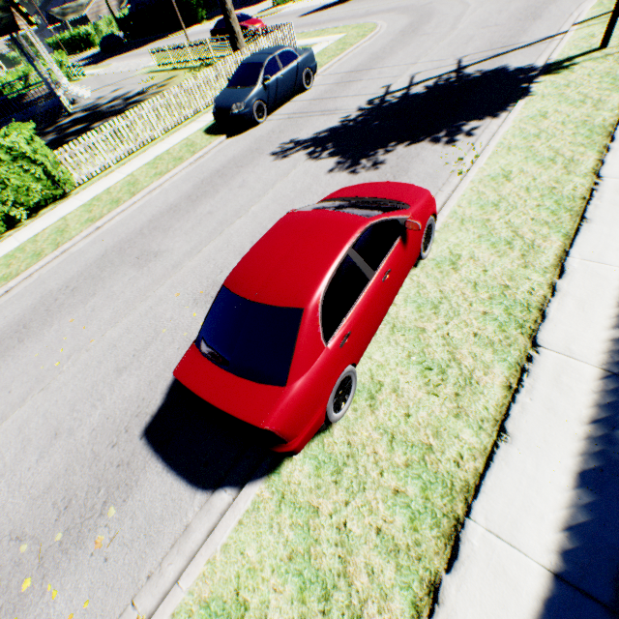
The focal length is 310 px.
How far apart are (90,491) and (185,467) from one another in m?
1.36

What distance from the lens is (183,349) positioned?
17.7ft

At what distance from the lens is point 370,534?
3.11 metres

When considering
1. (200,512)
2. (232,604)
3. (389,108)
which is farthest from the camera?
(389,108)

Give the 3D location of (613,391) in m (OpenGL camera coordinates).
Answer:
(3.35, -0.90, -3.41)

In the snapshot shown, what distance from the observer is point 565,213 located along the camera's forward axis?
5191mm

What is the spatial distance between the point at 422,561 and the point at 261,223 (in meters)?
6.60

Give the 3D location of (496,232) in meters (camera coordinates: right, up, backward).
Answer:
(3.19, 1.31, -5.28)

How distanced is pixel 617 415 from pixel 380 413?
8.01 feet

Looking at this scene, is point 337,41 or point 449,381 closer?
point 449,381

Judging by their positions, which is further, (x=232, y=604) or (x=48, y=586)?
(x=48, y=586)

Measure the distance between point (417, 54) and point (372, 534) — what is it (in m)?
16.1

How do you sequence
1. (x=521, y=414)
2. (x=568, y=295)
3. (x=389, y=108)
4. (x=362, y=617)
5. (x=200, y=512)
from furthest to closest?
(x=389, y=108) > (x=568, y=295) > (x=200, y=512) > (x=521, y=414) > (x=362, y=617)

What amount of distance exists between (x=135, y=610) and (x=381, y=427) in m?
3.25

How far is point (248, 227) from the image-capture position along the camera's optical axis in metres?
7.35

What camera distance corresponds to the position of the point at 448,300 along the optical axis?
15.2 ft

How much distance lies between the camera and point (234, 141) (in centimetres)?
1115

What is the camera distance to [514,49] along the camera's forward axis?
34.4 ft

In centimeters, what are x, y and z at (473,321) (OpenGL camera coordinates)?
(229, -17, -433)

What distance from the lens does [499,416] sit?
138 inches

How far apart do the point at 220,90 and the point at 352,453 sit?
56.4 feet

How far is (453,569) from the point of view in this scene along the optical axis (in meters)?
2.82

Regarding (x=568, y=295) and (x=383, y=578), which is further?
(x=568, y=295)
